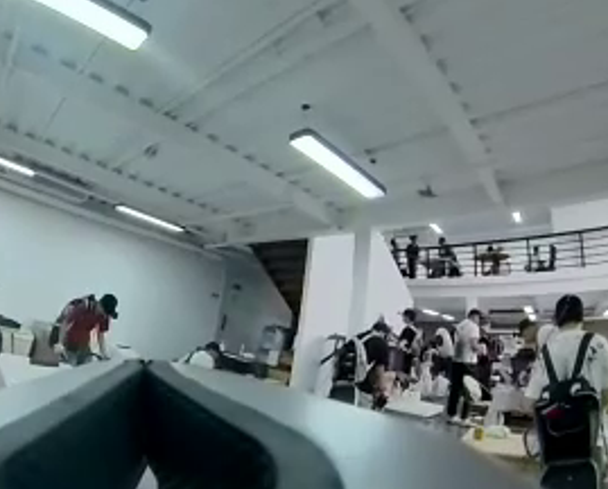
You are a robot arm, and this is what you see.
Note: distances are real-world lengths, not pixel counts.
the point at (209, 98) / the point at (211, 313) distance: 3.75 metres
the point at (209, 98) depth from viewpoint: 2.34 metres
lens-to-point at (96, 227) distance: 4.06 metres
